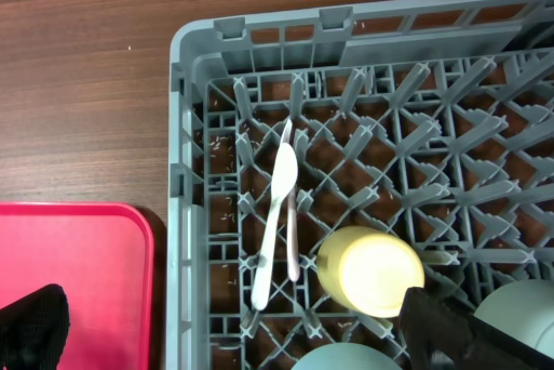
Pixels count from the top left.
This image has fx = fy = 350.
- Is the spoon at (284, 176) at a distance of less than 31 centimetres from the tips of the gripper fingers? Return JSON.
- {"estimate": true}
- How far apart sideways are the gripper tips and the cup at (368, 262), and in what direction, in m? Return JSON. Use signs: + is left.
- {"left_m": -0.092}
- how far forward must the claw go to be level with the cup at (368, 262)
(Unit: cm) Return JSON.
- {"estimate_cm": 12.3}
